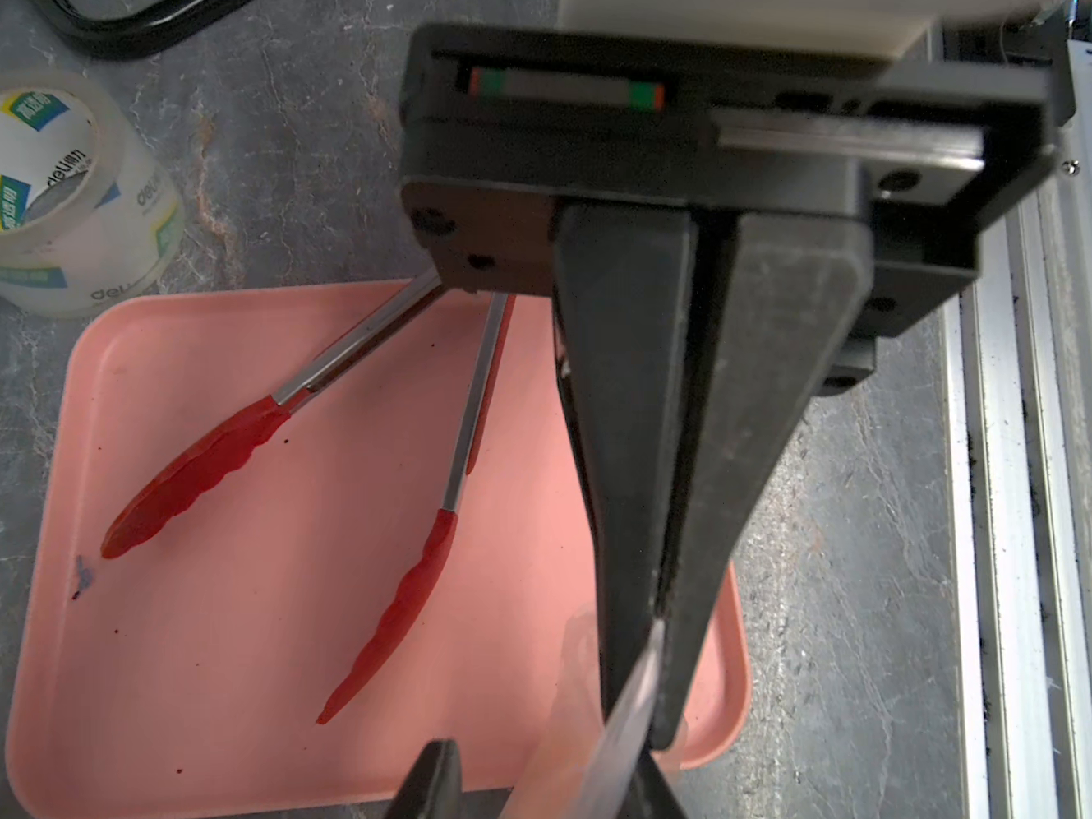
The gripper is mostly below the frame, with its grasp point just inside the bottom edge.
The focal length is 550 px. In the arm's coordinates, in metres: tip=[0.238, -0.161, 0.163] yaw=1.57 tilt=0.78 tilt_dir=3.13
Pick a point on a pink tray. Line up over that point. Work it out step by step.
Pink tray: at (189, 645)
Where the gripper would land: (529, 699)
Gap right in the image ≈ -0.149 m
Gap up in the image ≈ 0.021 m
Image right, in the arm's axes = (cos(yaw), sin(yaw)) = (cos(1.57), sin(1.57)) = (0.001, 1.000)
Image up, in the arm's axes = (-sin(yaw), cos(yaw)) = (-1.000, 0.001)
Move = gap right × image right + gap up × image up = -0.149 × (0.001, 1.000) + 0.021 × (-1.000, 0.001) = (-0.021, -0.149) m
Goal = tip + move = (0.238, -0.161) + (-0.021, -0.149) = (0.217, -0.310) m
Distance to move = √((-0.021)² + (-0.149)²) = 0.150 m
Already lined up (within 0.02 m)? 0.150 ≥ 0.02, so no
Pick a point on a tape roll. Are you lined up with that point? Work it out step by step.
Tape roll: at (29, 138)
Where the gripper would land: (529, 699)
Gap right in the image ≈ -0.258 m
Gap up in the image ≈ 0.256 m
Image right, in the arm's axes = (cos(yaw), sin(yaw)) = (cos(1.57), sin(1.57)) = (0.001, 1.000)
Image up, in the arm's axes = (-sin(yaw), cos(yaw)) = (-1.000, 0.001)
Move = gap right × image right + gap up × image up = -0.258 × (0.001, 1.000) + 0.256 × (-1.000, 0.001) = (-0.256, -0.258) m
Goal = tip + move = (0.238, -0.161) + (-0.256, -0.258) = (-0.018, -0.419) m
Distance to move = √((-0.256)² + (-0.258)²) = 0.363 m
Lined up (within 0.02 m)? 0.363 ≥ 0.02, so no
